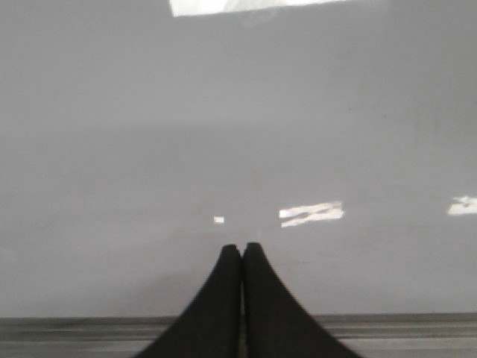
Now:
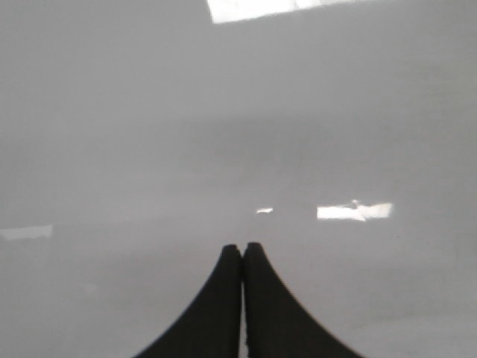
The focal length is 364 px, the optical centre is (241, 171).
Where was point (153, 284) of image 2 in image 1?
[55, 177]
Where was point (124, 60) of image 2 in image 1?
out of view
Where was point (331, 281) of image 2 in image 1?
[273, 168]
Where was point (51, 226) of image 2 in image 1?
out of view
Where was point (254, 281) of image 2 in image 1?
on the gripper
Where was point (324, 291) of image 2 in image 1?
[265, 180]
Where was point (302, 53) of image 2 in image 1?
out of view
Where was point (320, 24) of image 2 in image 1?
out of view
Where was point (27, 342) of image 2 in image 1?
out of view
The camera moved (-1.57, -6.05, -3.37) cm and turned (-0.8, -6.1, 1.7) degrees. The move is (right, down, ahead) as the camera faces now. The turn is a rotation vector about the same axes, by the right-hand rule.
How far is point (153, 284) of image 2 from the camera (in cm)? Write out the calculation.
Same point in image 1: (55, 177)
Lens distortion: small
Corrected for the turn = (55, 177) rotated by (0.8, 6.1, -1.7) degrees = (102, 176)
Disparity in y = 176 - 284 = -108 px
Pixels from centre = 176 - 171 = 5 px
Depth = (focal length * move down - pixels from centre * move ahead) / disparity = (364 * (-6.05) - 5 * (-3.37)) / (-108) = (-2202.2 - (-16.85)) / (-108) = -2185.35 / (-108) = 20.2 cm
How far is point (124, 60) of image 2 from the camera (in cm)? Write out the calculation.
Same point in image 1: out of view, so can't triangulate
Depth ≈ 20.3 cm
